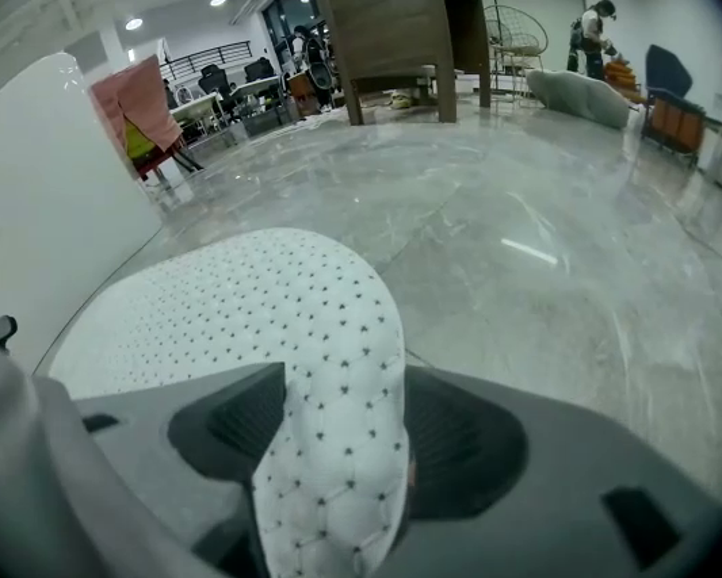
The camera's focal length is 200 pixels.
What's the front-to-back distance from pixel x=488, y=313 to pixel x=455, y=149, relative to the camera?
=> Estimated 21.2 cm.
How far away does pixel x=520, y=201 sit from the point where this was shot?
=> Depth: 19.5 cm.
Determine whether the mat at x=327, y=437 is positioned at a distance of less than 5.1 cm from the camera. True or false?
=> False
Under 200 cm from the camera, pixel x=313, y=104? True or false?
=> False
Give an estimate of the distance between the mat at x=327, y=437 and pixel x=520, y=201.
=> Best guess: 28.8 cm.
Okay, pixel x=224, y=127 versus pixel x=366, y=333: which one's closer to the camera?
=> Pixel x=366, y=333 is closer.
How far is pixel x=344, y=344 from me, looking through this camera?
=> It's roughly 12.8 cm from the lens.
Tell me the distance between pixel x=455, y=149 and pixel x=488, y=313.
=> About 37.5 cm.
